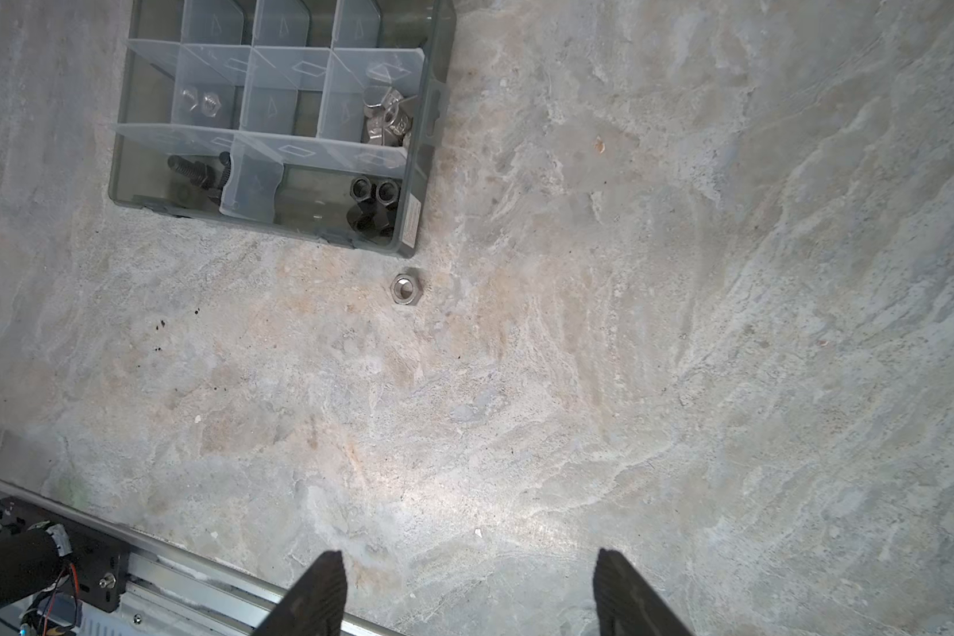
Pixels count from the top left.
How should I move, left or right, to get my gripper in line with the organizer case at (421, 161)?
left

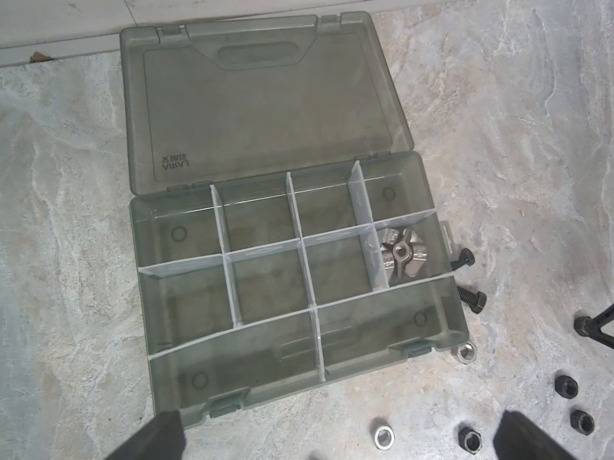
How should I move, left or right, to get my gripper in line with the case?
left

